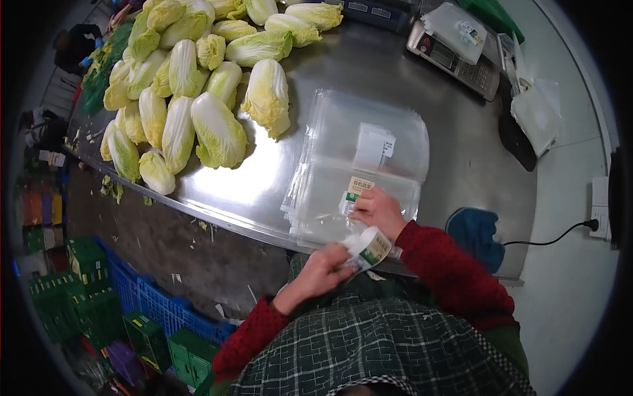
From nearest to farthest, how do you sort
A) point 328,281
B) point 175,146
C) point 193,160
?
point 328,281 → point 175,146 → point 193,160

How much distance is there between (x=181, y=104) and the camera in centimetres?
36.9

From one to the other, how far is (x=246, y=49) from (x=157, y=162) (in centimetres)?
38.9

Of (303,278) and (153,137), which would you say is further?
(153,137)

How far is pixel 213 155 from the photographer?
421 millimetres

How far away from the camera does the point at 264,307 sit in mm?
310

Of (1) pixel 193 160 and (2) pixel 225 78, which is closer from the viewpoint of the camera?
(2) pixel 225 78

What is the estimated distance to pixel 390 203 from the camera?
38.0 centimetres

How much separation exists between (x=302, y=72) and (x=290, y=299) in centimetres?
54.6

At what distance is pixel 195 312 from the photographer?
3.814 feet

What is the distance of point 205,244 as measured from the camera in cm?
123.7

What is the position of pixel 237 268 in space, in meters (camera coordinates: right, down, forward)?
(-0.529, 0.472, 1.238)

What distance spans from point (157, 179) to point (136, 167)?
0.476ft

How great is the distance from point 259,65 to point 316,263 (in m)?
0.444

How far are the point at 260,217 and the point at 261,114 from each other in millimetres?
236

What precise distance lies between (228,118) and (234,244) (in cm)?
103.2

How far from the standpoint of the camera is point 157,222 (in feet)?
4.102

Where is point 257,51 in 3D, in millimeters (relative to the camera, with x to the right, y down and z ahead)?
(-149, -376, 402)

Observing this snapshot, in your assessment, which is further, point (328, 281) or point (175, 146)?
point (175, 146)

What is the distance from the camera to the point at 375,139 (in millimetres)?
405

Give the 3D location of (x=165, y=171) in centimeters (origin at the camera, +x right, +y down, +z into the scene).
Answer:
(-40.1, -7.3, 43.2)

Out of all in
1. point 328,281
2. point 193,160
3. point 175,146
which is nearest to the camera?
point 328,281

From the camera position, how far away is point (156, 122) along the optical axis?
15.78 inches
